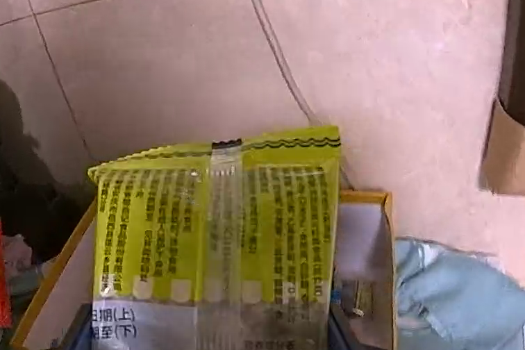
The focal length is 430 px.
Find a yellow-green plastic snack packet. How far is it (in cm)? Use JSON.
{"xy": [215, 239], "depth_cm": 10.7}
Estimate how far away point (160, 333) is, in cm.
10.3
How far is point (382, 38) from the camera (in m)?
0.337
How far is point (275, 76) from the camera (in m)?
0.397
